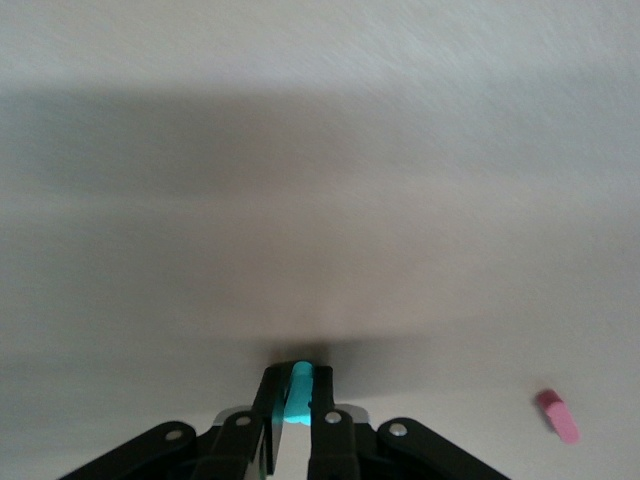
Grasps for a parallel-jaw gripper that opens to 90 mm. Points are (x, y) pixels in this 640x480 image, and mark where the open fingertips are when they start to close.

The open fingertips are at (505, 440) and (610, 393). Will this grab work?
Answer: Yes

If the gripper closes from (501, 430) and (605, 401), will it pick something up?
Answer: Yes

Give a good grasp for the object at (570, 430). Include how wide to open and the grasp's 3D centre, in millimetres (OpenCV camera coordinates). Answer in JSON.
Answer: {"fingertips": [[524, 429], [586, 396]], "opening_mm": 32, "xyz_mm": [108, 78, 178]}

